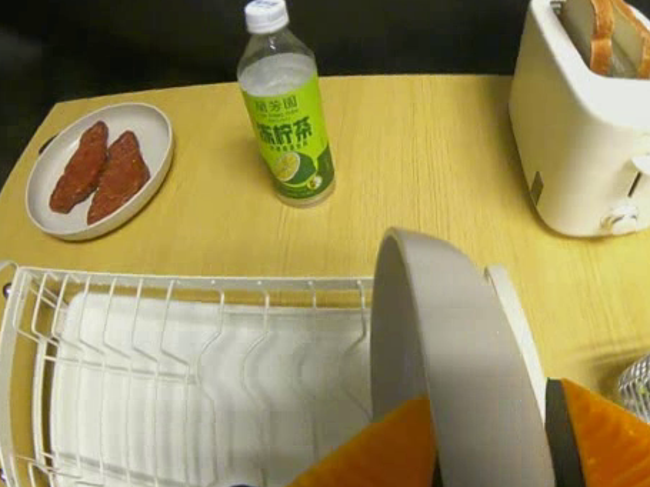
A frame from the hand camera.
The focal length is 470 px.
- Which has more distance from the camera: the white toaster seen at [600, 134] or the light wooden counter seen at [440, 154]?
(1) the light wooden counter
(2) the white toaster
- 1
- So how far away from us is pixel [129, 193] in this picture?
(1) 28.2 cm
(2) 45.1 cm
- 2
- Which has the lower depth value, pixel [365, 446] or pixel [240, 280]?
(1) pixel [365, 446]
(2) pixel [240, 280]
- 1
